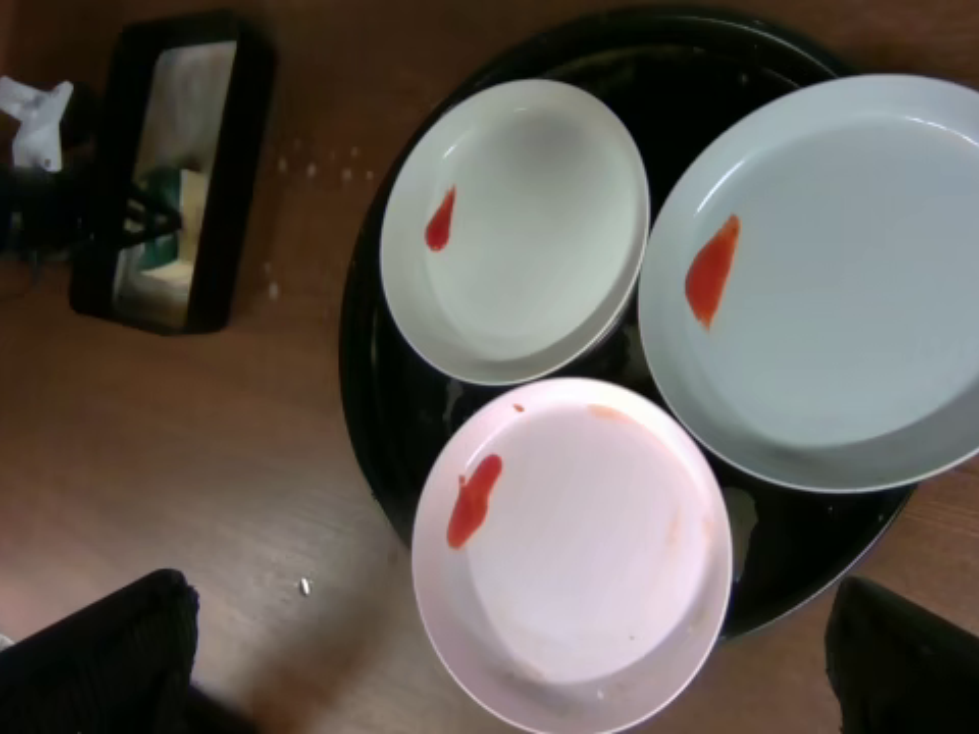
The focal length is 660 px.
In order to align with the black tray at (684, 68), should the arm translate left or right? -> right
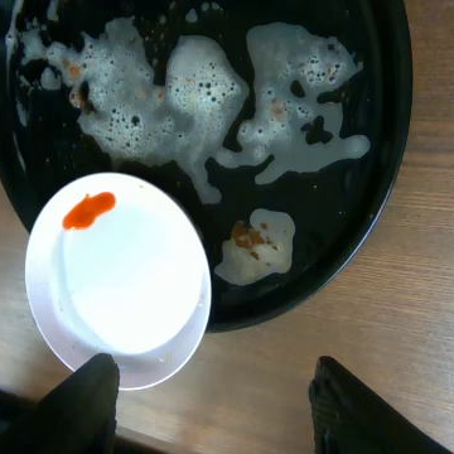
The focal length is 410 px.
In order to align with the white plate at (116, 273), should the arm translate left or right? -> left
